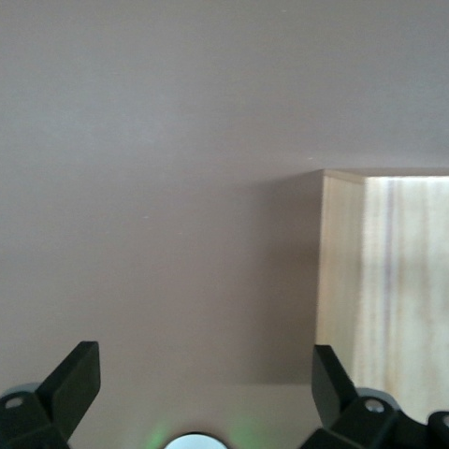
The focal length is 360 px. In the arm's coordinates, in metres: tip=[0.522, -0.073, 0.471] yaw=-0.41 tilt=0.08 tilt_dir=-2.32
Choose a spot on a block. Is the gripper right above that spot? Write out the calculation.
Block: pixel (423, 285)
Spot straight below the gripper: (230, 220)
Error right in the picture: about 0.236 m
Error up in the picture: about -0.056 m
Picture right, in the arm's axes = (cos(yaw), sin(yaw)) = (cos(-0.41), sin(-0.41)) = (0.917, -0.399)
Picture up, in the arm's axes = (-sin(yaw), cos(yaw)) = (0.399, 0.917)
Move = error right * picture right + error up * picture up = 0.236 * (0.917, -0.399) + (-0.056) * (0.399, 0.917) = (0.194, -0.146) m
New position = tip + move = (0.522, -0.073) + (0.194, -0.146) = (0.716, -0.219) m
Distance to move = sqrt(0.194^2 + (-0.146)^2) = 0.243 m
Lined up (within 0.02 m)? 0.243 >= 0.02, so no
